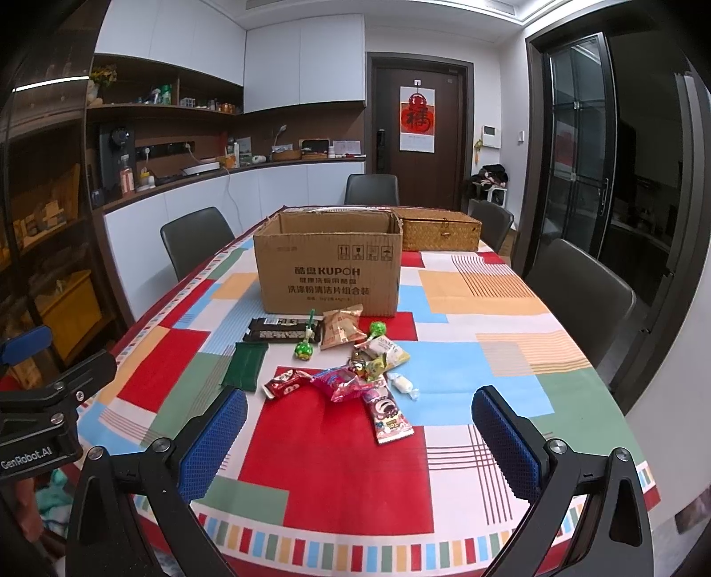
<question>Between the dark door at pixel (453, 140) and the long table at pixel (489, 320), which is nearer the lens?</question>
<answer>the long table</answer>
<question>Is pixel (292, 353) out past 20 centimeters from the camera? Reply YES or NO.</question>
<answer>YES</answer>
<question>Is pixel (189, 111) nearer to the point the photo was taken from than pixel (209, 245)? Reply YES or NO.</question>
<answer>NO</answer>
